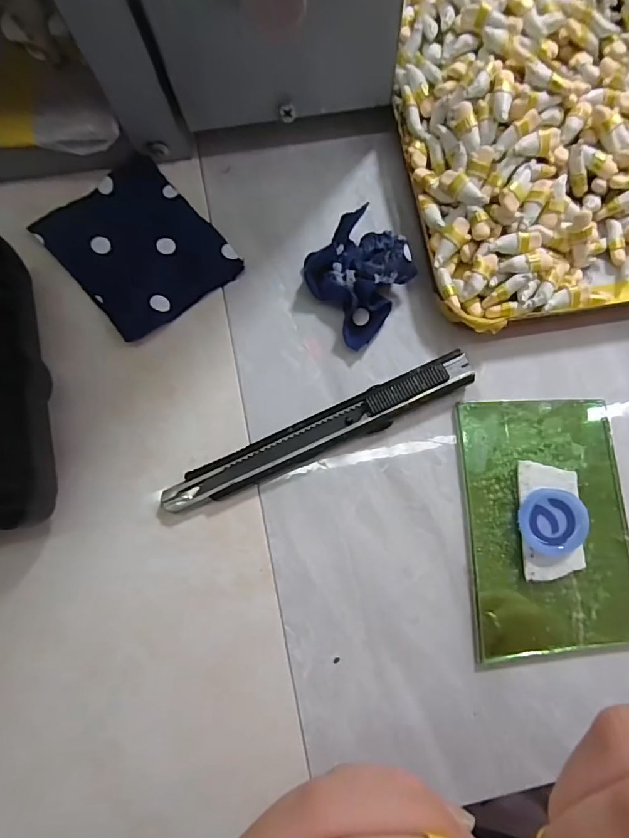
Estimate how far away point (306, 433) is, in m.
0.18
